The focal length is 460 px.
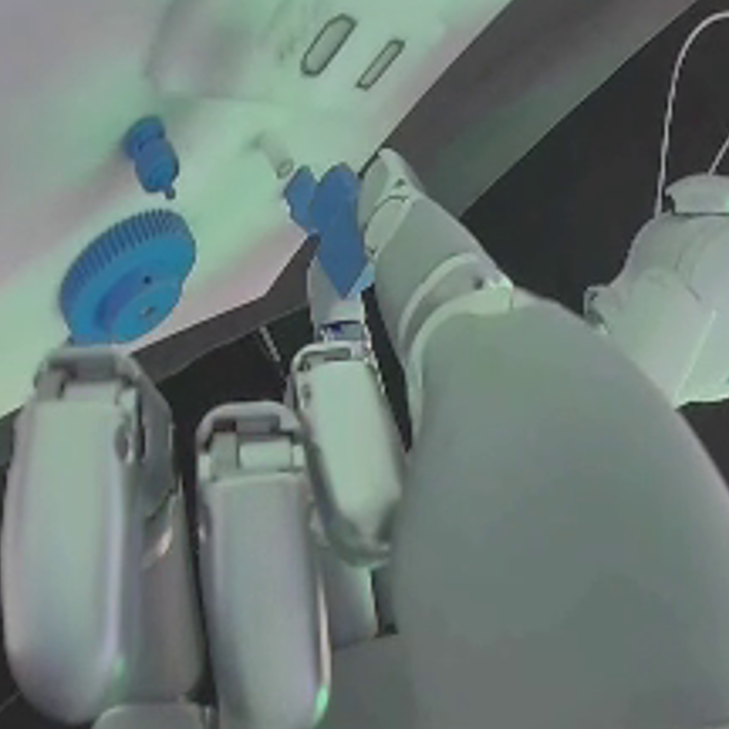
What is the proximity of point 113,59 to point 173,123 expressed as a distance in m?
0.038

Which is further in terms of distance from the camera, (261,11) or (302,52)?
(302,52)

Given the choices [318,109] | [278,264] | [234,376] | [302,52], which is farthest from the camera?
[234,376]

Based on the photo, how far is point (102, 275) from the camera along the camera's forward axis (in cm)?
16.0

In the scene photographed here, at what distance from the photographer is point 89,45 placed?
9.4 cm

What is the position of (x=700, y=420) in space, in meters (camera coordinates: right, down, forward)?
(0.780, 0.109, 0.868)

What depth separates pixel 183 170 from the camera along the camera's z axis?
16.6 centimetres

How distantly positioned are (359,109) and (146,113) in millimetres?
104

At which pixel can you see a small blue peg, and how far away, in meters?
(153, 156), 0.131 meters

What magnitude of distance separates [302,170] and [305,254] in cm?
13.4

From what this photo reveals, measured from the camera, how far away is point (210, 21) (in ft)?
0.361

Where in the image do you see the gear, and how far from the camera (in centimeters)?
(119,268), 16.4 centimeters

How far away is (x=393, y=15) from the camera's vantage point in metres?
0.154

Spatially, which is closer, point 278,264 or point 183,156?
point 183,156

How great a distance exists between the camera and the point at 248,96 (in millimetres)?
146

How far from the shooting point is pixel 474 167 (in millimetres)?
476

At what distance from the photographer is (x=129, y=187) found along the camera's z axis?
150 mm

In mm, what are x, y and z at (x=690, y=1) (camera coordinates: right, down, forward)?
(391, -375, 401)

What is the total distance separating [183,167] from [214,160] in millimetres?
14
